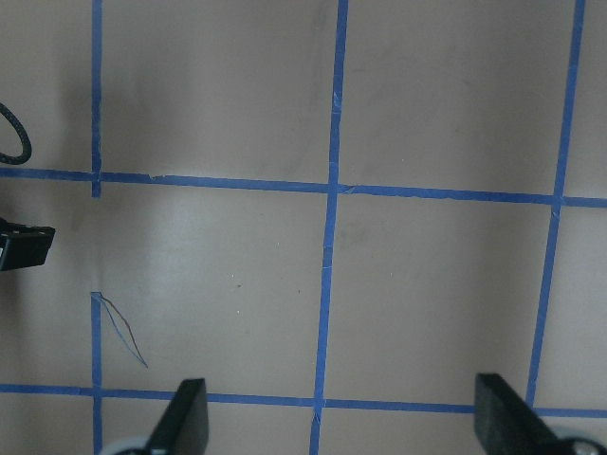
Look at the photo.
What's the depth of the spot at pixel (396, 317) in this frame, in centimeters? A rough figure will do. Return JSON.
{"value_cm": 48}

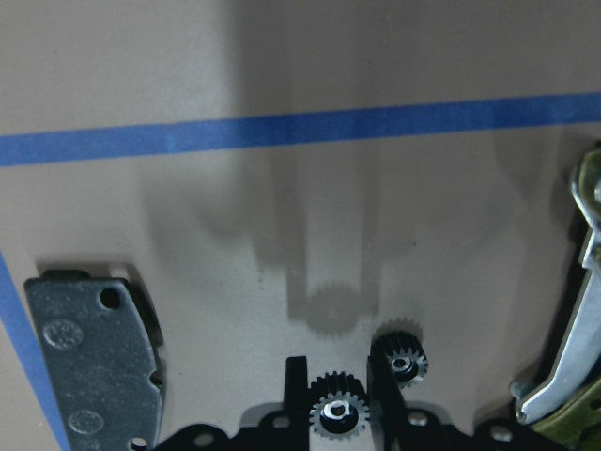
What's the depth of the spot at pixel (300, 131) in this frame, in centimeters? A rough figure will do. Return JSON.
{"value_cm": 14}

